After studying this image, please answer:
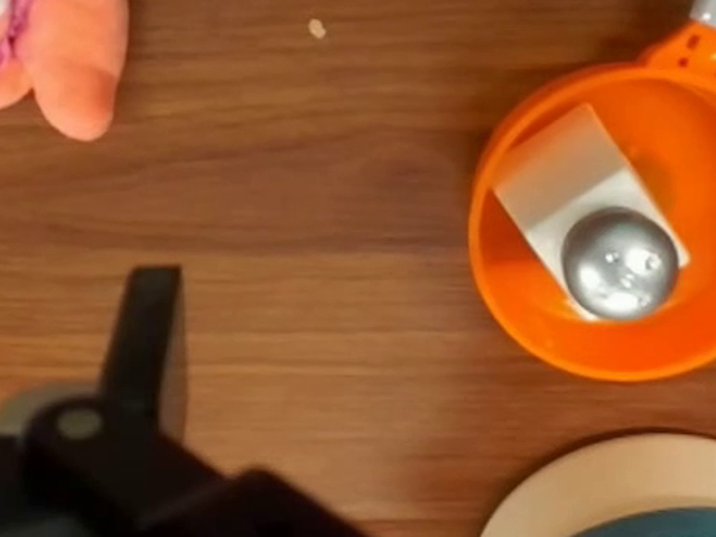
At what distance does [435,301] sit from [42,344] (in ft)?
0.409

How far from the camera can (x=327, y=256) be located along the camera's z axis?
344mm

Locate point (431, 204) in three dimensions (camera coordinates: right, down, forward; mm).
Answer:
(21, -19, 334)

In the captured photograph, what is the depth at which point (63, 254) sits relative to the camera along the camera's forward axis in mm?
344

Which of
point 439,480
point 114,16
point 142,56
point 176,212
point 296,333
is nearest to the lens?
point 114,16

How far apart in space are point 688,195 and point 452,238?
68 millimetres

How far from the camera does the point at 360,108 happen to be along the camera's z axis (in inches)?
12.54

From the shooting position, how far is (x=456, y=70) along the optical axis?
31.2 cm

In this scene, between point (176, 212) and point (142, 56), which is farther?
point (176, 212)

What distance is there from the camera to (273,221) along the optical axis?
0.338 metres

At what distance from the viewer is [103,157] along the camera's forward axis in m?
0.327

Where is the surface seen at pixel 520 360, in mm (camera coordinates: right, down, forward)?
(50, 28, 364)

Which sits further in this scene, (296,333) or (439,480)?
(439,480)

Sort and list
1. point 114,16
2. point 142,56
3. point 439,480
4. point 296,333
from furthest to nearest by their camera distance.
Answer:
point 439,480
point 296,333
point 142,56
point 114,16

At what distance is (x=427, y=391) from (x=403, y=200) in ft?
0.227

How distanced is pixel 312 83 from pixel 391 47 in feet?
0.080

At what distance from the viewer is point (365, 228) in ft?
1.111

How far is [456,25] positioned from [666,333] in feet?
0.349

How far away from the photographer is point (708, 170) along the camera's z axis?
0.321 meters

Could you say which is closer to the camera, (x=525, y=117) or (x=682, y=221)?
(x=525, y=117)

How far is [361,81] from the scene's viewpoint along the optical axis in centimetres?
31.4

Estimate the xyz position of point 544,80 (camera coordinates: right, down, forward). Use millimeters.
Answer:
(51, -52, 313)

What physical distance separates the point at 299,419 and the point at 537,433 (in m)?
0.077
